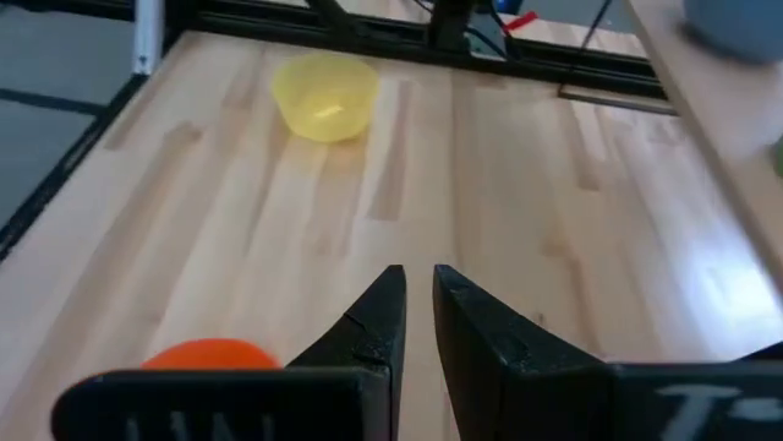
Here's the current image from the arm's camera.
<question>How far back from the lens is the yellow bowl at (324, 83)?</question>
<answer>46.9 cm.</answer>
<question>How wide is the yellow bowl at (324, 83), so I know how far to open the claw?</question>
<answer>10.8 cm.</answer>
